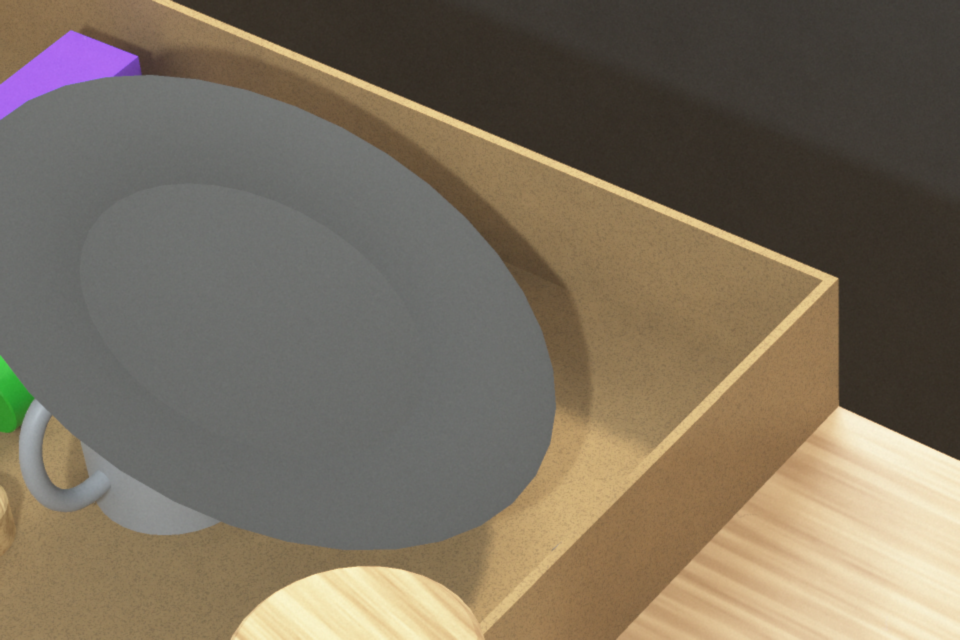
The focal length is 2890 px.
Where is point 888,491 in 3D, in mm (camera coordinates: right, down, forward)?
(176, 74, 1245)

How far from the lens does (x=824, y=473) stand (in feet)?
4.121

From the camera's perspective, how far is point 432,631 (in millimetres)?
771

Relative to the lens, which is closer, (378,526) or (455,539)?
(378,526)

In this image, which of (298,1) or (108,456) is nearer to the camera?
(108,456)

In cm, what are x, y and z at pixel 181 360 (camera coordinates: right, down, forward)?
(-12.0, 1.6, 116.8)

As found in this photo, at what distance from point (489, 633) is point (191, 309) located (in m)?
0.195

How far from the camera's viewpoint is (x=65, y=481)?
1.288 m

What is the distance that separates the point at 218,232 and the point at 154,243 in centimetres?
3.4

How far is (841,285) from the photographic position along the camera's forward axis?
1753 mm

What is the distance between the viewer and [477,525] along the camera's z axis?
3.805 feet

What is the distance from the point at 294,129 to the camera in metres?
1.293

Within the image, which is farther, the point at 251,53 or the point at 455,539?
the point at 251,53

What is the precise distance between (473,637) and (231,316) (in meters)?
0.452

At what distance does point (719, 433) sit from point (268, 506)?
0.201 m

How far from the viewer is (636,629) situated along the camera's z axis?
119.7 cm

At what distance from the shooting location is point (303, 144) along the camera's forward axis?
4.230 ft
